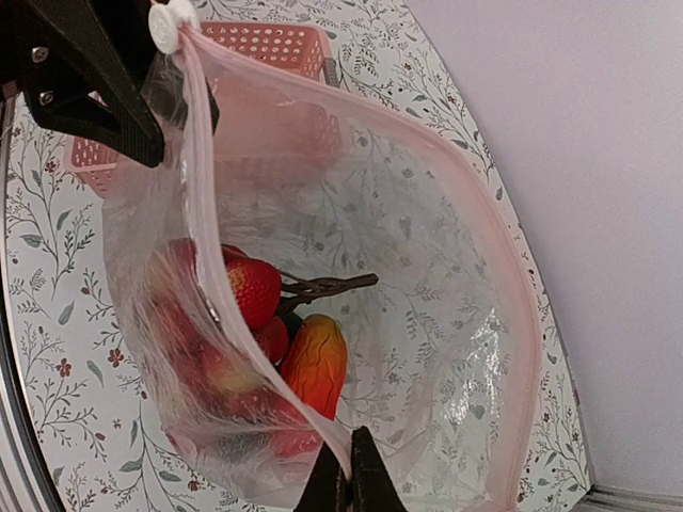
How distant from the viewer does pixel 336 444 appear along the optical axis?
8.0cm

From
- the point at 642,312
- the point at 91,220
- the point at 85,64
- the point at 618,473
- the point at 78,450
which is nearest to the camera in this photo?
the point at 85,64

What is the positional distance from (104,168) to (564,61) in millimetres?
569

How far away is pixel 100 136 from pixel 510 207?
56.0 cm

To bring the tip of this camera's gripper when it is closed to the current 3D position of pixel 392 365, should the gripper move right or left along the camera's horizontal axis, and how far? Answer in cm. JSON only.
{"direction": "right", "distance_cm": 5.5}

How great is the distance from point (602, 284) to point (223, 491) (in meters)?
0.550

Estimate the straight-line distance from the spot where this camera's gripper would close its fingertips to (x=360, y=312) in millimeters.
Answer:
316

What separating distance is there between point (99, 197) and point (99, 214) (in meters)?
0.021

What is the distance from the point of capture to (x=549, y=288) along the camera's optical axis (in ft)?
1.721

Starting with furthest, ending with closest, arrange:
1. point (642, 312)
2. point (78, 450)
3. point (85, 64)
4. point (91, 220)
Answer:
1. point (642, 312)
2. point (91, 220)
3. point (78, 450)
4. point (85, 64)

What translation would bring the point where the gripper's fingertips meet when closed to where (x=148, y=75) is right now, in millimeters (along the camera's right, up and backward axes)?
(-82, 126, -30)

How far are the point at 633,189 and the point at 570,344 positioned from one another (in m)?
0.272

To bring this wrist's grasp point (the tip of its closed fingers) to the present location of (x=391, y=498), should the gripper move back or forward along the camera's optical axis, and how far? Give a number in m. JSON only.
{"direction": "back", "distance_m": 0.034}

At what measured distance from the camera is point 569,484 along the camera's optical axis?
0.431 m

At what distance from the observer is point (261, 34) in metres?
0.403

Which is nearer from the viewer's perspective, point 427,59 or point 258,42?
point 258,42

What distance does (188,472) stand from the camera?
300mm

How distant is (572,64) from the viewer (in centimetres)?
38.0

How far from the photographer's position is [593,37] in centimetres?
33.5

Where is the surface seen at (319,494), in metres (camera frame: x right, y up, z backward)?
(-0.005, -0.048, -0.061)

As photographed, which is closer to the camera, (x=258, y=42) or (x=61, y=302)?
(x=61, y=302)

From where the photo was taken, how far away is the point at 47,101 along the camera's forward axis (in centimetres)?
9.9

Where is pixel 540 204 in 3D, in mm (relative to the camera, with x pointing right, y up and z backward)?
(306, 76, -505)

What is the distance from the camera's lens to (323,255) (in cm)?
40.8

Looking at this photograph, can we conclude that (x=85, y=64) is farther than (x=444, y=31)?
No

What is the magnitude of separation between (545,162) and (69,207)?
637mm

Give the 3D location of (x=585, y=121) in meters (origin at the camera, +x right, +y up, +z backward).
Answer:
(0.327, 0.179, -0.393)
